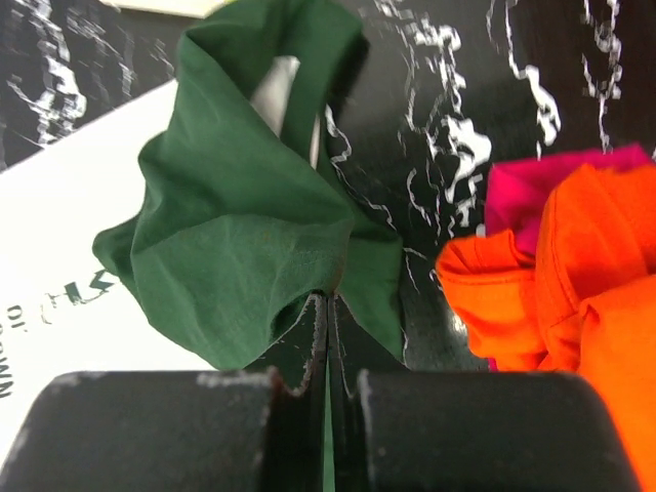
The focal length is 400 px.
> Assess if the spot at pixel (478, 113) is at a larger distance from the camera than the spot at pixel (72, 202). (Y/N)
N
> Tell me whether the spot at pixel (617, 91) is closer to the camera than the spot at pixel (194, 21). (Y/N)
Y
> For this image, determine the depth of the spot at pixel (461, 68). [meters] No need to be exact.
0.28 metres
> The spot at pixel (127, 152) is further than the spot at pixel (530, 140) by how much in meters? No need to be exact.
0.08 metres
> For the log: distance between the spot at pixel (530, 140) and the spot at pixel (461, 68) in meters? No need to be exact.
0.07 metres
